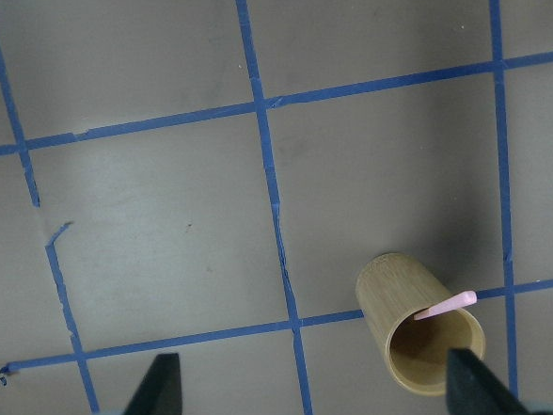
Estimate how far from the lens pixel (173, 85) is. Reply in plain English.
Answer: That's 42.8 cm.
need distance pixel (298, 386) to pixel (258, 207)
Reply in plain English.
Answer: Somewhere around 21.5 cm.
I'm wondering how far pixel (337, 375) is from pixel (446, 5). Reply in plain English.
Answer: Close to 40.3 cm.
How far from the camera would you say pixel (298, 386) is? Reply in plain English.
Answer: Looks like 50.3 cm.
